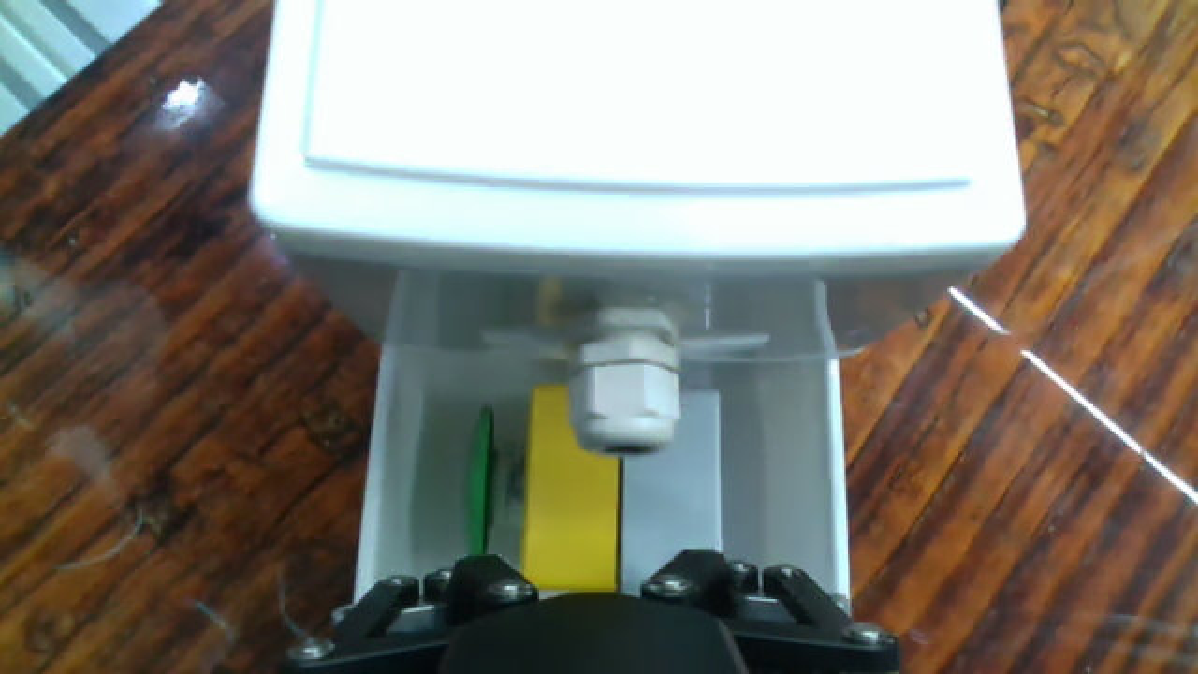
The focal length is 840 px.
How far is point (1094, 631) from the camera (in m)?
0.352
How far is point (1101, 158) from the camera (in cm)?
40.6
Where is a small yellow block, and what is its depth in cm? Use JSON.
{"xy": [571, 480], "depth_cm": 27.2}
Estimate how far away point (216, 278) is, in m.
0.374
